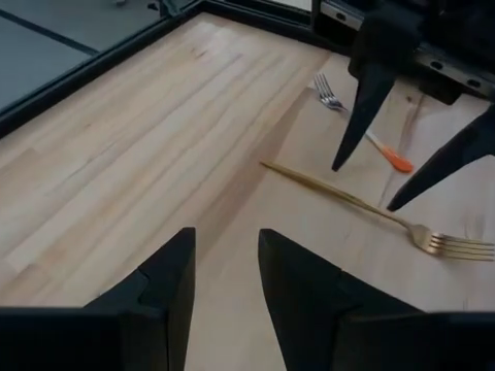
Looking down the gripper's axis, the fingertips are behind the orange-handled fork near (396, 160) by 0.267 meters.
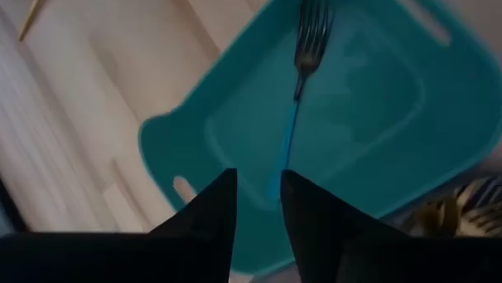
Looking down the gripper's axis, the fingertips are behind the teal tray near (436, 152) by 0.077 meters.
